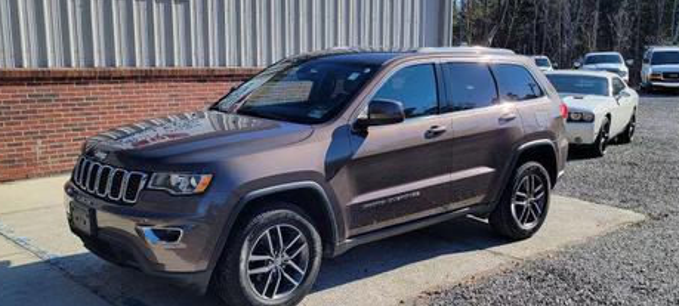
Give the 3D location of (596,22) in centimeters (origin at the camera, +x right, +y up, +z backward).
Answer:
(1660, 839, -4444)

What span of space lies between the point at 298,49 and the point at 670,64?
22.0 meters

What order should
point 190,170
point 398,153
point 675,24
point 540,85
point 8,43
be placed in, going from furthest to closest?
point 675,24, point 8,43, point 540,85, point 398,153, point 190,170

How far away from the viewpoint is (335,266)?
5.55m

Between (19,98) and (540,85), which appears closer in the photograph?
(540,85)

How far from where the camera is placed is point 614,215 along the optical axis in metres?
7.41

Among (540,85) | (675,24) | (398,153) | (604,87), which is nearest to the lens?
(398,153)

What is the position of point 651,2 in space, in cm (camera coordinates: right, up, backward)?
(2070, 1000, -4575)

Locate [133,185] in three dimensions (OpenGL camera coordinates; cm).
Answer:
(-123, -20, -410)

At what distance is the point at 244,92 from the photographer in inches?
222

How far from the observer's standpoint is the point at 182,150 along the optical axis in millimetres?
4124

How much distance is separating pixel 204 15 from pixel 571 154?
261 inches

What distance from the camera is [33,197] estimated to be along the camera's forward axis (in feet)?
25.4

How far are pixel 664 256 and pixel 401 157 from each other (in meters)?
2.66

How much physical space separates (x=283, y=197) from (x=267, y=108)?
97cm

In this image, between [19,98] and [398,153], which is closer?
[398,153]

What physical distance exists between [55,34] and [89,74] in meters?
0.64

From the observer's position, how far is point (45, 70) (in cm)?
856

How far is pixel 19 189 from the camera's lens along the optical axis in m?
8.08

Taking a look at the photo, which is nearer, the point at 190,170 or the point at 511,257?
the point at 190,170

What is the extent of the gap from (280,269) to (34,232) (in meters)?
3.11

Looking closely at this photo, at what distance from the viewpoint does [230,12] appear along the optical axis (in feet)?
34.4

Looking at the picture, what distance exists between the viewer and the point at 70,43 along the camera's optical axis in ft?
29.0
